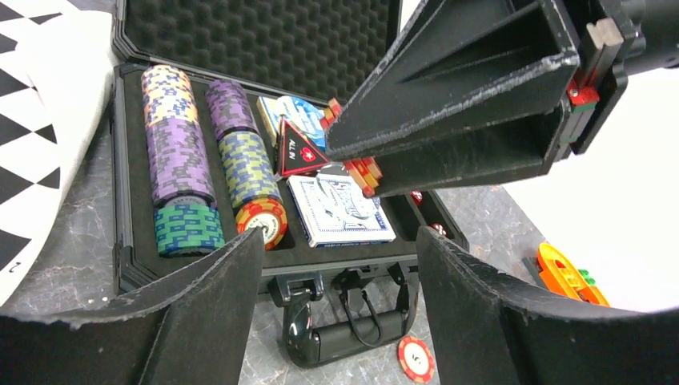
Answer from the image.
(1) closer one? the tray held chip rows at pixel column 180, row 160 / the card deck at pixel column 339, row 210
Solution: the tray held chip rows
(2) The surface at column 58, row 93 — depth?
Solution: 9.3 inches
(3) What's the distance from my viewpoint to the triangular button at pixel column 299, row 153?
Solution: 12.2 inches
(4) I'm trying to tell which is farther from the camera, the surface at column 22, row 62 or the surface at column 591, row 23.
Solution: the surface at column 22, row 62
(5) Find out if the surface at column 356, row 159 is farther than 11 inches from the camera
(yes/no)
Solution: no
